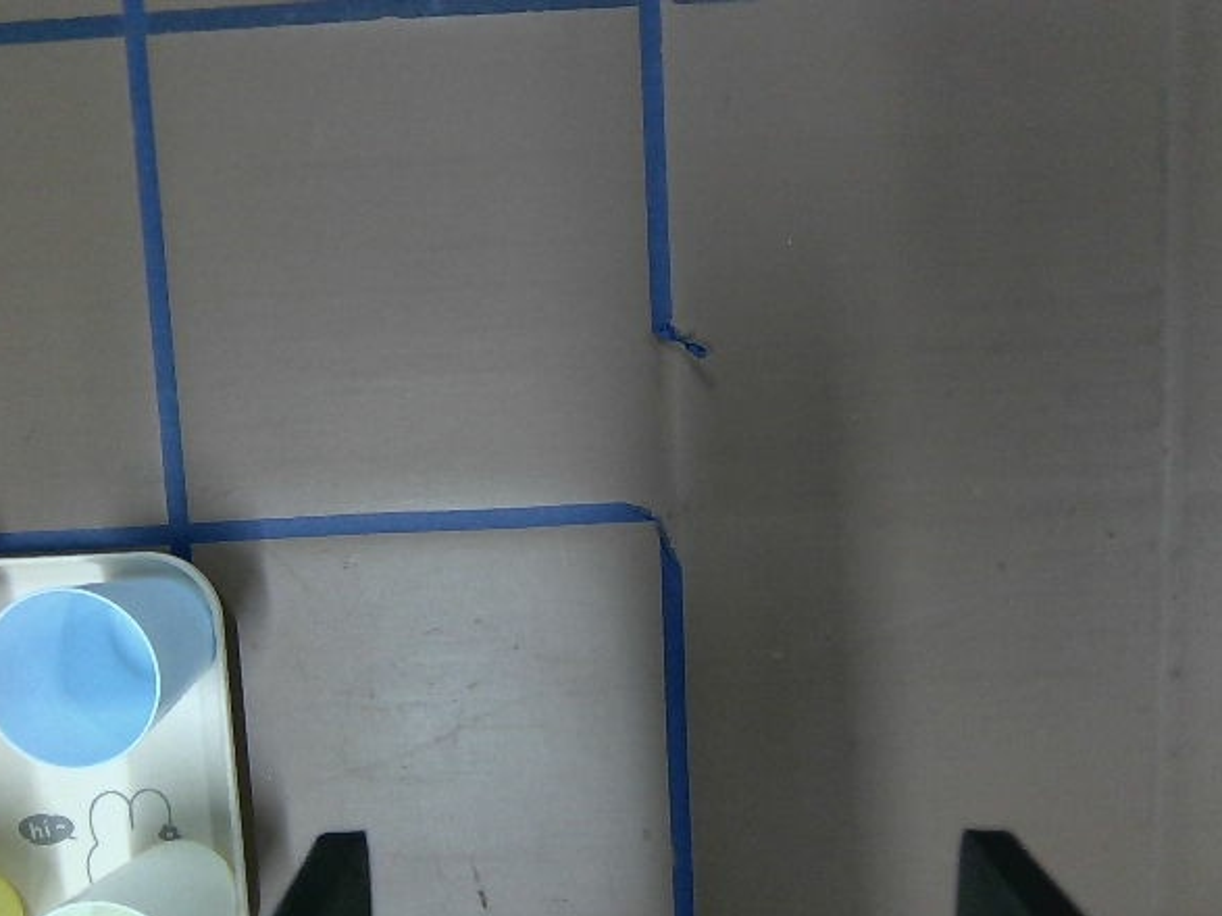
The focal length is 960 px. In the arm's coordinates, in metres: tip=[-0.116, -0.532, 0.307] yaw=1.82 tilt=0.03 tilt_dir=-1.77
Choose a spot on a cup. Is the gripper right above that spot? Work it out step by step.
Cup: at (82, 665)
Going straight down, the gripper lands at: (639, 560)
Error right in the picture ≈ -0.263 m
Error up in the picture ≈ -0.044 m
Picture right, in the arm's axes = (cos(yaw), sin(yaw)) = (cos(1.82), sin(1.82)) = (-0.247, 0.969)
Picture up, in the arm's axes = (-sin(yaw), cos(yaw)) = (-0.969, -0.247)
Move = error right · picture right + error up · picture up = -0.263 · (-0.247, 0.969) + (-0.044) · (-0.969, -0.247) = (0.108, -0.244) m
New position = tip + move = (-0.116, -0.532) + (0.108, -0.244) = (-0.008, -0.776) m
Length of the move = √(0.108² + (-0.244)²) = 0.267 m
Lined up (within 0.02 m)? 0.267 ≥ 0.02, so no
